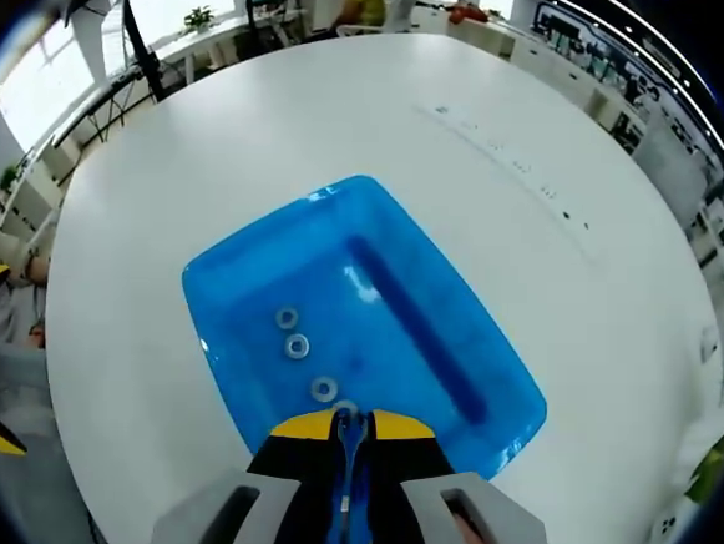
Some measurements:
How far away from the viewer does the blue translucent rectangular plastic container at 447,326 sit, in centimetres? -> The depth is 14.7 cm.
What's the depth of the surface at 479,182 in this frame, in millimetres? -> Roughly 227 mm from the viewpoint.
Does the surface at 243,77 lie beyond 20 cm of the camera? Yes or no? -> Yes
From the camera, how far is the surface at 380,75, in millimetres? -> I'd estimate 344 mm.
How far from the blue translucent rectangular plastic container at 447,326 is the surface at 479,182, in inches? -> 6.1 in
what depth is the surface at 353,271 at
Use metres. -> Maybe 0.177 m.
